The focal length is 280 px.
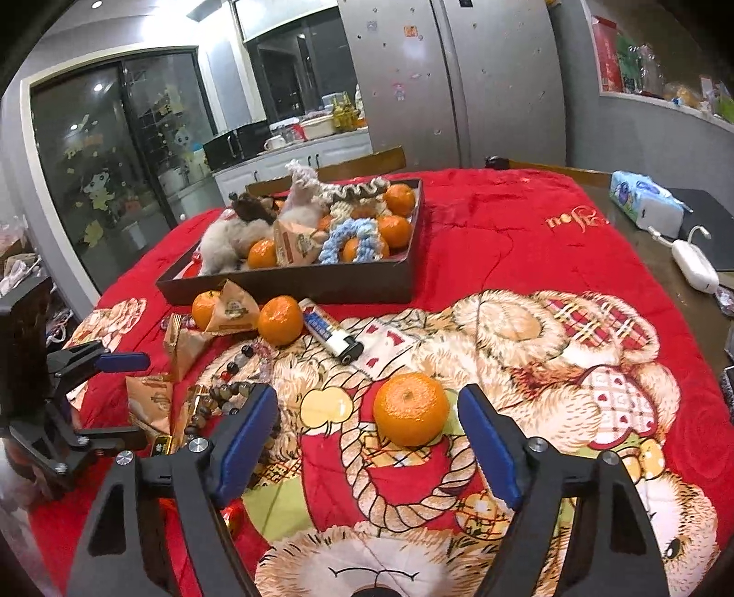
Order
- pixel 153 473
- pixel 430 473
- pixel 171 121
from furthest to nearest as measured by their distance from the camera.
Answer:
pixel 171 121 > pixel 430 473 > pixel 153 473

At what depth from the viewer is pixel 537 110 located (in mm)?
793

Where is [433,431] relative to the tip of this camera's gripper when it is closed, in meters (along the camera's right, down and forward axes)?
(0.031, 0.020, -0.006)

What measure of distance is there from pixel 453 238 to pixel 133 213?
6.564ft

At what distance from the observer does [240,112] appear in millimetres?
1750

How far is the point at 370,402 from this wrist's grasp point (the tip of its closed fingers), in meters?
0.03

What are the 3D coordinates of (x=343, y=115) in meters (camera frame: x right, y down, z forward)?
(-0.138, -1.212, 1.443)

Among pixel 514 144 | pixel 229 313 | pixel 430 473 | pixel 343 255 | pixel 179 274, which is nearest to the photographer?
pixel 430 473

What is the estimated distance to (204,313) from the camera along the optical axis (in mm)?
230

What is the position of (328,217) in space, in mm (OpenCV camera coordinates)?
(-39, -99, 282)

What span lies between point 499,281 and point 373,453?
0.17m

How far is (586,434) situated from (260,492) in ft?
0.59

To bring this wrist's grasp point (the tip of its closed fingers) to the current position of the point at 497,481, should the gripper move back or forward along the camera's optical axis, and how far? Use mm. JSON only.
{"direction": "back", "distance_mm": 61}

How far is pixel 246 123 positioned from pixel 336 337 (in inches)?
97.09

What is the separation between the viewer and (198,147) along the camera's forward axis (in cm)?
172.9

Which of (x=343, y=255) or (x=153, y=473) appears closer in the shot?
(x=153, y=473)

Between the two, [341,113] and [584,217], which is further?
[341,113]

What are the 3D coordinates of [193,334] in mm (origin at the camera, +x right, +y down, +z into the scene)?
(-150, 19, 214)

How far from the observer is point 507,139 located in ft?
3.06

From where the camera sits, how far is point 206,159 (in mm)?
1824

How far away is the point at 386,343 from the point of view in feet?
0.61

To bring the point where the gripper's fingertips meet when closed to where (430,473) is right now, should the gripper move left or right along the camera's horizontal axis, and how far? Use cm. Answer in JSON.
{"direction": "right", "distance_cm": 3.1}

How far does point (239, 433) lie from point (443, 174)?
510 millimetres

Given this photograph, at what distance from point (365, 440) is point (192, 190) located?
7.913 ft

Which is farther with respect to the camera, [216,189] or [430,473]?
[216,189]

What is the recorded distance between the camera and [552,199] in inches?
12.41

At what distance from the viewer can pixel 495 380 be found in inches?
5.94
